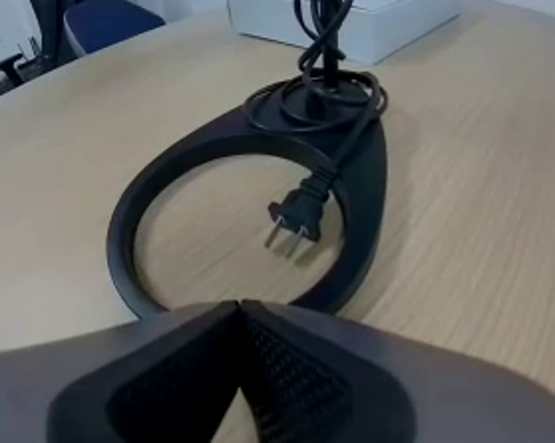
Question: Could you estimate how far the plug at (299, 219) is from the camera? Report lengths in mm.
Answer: It's 147 mm away.

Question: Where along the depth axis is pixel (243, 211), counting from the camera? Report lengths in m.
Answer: 0.172 m or so.

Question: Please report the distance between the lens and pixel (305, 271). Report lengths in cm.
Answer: 14.7 cm from the camera.

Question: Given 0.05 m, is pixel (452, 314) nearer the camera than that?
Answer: no

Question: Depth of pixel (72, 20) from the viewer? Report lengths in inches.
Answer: Its depth is about 26.0 in.

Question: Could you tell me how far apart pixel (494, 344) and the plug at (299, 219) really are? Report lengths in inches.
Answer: Around 4.1 in, point to point.

